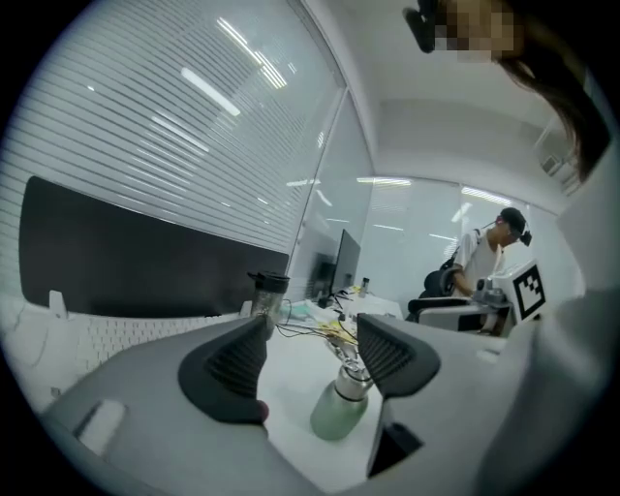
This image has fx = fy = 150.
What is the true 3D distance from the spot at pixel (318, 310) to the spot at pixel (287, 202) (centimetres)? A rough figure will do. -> about 53 centimetres
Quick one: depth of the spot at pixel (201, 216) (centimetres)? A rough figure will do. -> about 34 centimetres
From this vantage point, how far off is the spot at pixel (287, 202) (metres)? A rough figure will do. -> about 0.61 metres
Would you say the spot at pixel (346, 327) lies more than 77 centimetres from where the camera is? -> no
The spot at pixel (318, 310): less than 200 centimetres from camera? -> yes
